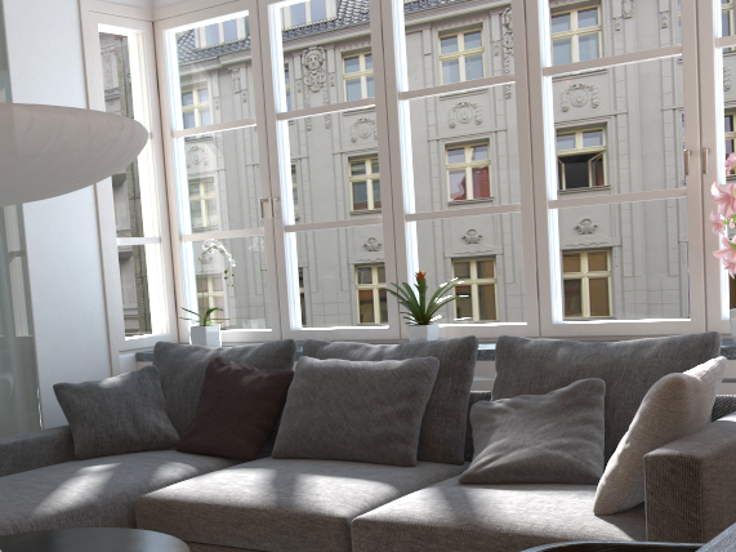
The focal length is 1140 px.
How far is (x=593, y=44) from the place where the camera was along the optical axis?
200 feet

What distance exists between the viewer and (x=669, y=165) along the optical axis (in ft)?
193

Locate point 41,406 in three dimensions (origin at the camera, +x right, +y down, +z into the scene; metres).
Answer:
(-1.51, 0.60, 5.18)

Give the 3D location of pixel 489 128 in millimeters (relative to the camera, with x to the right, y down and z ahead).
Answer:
(6598, -7997, 64041)

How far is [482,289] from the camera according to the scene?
64.2 metres

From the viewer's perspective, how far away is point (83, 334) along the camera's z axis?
17.8 ft

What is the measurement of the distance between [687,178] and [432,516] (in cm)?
180

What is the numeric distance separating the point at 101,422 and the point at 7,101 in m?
1.52

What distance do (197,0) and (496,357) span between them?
102 inches

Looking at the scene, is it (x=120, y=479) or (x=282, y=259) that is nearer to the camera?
(x=120, y=479)

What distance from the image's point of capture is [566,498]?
3444mm

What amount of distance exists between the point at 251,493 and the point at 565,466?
41.9 inches

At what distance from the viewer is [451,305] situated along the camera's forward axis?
65181 millimetres

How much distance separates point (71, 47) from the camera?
5470mm

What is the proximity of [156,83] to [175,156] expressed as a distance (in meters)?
19.2

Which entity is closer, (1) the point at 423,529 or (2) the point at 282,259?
(1) the point at 423,529

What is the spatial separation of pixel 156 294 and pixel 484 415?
39.3m

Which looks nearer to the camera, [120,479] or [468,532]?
[468,532]

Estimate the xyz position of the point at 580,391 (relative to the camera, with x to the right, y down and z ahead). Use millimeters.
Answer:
(717, 392, 3870)

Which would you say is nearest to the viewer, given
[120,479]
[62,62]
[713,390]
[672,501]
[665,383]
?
[672,501]

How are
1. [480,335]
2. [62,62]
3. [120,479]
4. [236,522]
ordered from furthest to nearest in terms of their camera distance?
[62,62] → [480,335] → [120,479] → [236,522]

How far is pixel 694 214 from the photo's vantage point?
14.5 ft

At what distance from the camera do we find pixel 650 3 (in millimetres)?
59242
